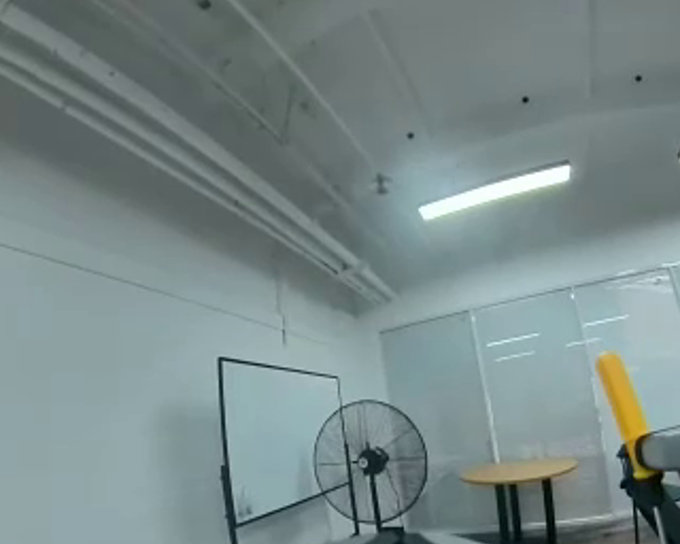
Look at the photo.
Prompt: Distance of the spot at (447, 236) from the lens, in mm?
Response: 3376 millimeters, roughly.

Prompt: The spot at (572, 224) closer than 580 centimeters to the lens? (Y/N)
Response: Y

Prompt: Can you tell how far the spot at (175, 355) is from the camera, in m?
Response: It's 1.654 meters away.

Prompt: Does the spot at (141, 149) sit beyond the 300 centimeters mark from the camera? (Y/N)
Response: N

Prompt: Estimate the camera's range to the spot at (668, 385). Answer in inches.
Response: Looks like 69.0 inches.

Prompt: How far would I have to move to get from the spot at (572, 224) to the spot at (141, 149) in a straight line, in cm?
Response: About 340.0 centimeters apart.

